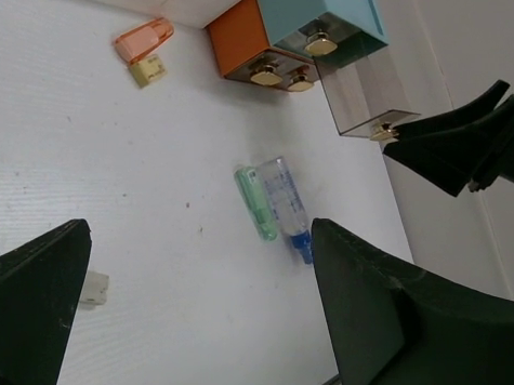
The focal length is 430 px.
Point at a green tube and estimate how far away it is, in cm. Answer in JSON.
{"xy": [248, 180], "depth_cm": 45.8}
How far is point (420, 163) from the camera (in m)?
0.418
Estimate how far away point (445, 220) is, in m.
0.773
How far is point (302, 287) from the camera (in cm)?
49.4
